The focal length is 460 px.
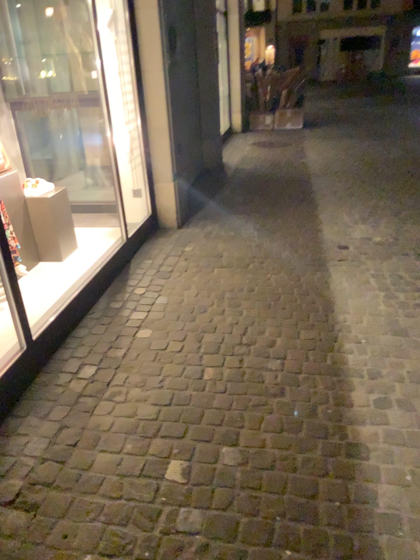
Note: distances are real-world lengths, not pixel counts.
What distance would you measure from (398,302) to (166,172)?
2.23 m

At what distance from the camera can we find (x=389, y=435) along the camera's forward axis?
1846 millimetres

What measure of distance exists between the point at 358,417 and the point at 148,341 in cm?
115

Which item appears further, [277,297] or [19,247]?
[19,247]

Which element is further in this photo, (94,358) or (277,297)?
(277,297)

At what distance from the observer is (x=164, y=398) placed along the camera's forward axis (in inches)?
83.0

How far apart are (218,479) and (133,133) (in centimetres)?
319

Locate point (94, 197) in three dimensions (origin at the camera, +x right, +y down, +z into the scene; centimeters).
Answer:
(-118, -79, 474)

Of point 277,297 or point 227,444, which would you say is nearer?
point 227,444

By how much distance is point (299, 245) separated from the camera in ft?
12.2

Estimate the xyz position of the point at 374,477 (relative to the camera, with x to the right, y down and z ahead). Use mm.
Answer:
(592, 729, 1662)

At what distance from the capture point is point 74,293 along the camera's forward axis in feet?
9.48

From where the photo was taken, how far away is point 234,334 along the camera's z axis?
257 centimetres

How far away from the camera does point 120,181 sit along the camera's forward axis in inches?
136

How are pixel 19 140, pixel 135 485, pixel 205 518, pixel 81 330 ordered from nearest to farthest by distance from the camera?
pixel 205 518 → pixel 135 485 → pixel 81 330 → pixel 19 140

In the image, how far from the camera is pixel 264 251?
3639 mm

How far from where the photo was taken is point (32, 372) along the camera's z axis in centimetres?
225

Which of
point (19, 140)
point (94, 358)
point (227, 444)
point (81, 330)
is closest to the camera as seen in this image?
point (227, 444)

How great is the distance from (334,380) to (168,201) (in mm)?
2474

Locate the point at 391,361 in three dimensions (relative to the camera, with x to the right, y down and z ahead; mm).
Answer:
(906, 432, 2299)

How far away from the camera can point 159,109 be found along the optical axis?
12.7 feet

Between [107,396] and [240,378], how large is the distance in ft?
2.07

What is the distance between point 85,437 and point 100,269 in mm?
1508
